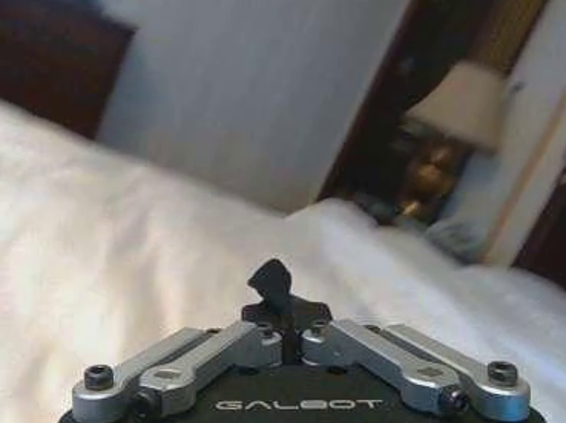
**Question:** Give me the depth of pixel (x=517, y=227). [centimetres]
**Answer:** 256.5cm

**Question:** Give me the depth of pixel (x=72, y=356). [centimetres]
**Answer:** 70.7cm

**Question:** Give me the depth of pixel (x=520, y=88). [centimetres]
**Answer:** 276.5cm

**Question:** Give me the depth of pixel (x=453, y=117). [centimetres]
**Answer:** 258.3cm

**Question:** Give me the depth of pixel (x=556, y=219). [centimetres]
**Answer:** 235.1cm

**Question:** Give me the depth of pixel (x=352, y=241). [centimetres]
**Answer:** 170.3cm

